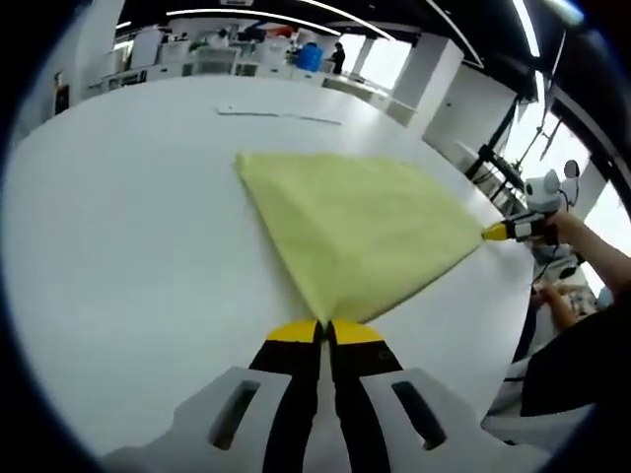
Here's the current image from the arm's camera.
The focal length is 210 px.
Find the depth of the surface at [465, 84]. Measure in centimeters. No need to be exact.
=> 305 centimeters
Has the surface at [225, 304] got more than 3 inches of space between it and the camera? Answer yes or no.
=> yes
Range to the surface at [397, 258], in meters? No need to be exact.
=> 0.18 meters
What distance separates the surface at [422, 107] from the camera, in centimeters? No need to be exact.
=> 329 centimeters
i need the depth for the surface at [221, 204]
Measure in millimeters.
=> 174 millimeters
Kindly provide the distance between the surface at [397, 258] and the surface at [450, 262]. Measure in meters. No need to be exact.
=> 0.09 meters
